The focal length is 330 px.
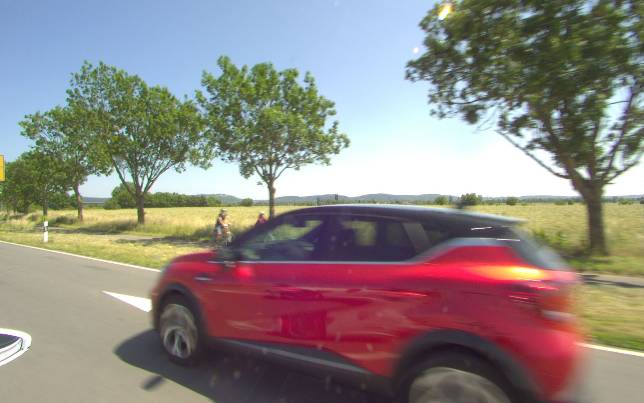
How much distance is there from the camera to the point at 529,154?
12214 millimetres

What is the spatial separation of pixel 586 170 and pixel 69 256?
58.2 ft

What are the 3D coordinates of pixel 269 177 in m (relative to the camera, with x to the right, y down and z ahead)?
(-2.97, -1.63, 18.60)

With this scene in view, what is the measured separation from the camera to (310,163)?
16880 mm

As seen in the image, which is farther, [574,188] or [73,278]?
[574,188]

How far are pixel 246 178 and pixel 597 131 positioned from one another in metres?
17.7

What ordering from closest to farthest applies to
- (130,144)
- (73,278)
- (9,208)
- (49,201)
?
(73,278)
(130,144)
(49,201)
(9,208)

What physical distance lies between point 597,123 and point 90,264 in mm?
15517

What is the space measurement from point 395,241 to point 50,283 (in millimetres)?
7682

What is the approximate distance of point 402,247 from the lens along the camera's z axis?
92.5 inches

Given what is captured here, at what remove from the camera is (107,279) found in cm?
733

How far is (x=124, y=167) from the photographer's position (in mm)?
26329

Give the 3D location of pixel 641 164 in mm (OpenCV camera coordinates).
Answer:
(9671, -1266, 9982)

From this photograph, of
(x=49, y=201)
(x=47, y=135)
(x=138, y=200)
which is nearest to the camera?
(x=138, y=200)

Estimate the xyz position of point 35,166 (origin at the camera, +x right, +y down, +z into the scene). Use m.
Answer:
(-36.78, -5.04, 42.20)

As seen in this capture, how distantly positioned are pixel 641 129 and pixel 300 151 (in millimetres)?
13909

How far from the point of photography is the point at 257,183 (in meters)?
18.9

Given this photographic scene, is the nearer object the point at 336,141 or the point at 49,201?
the point at 336,141

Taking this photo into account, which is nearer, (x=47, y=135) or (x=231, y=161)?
(x=231, y=161)

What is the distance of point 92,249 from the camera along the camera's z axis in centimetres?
1251

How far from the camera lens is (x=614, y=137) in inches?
426

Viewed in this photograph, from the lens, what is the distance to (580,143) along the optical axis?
33.3 feet

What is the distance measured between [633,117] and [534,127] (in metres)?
2.51
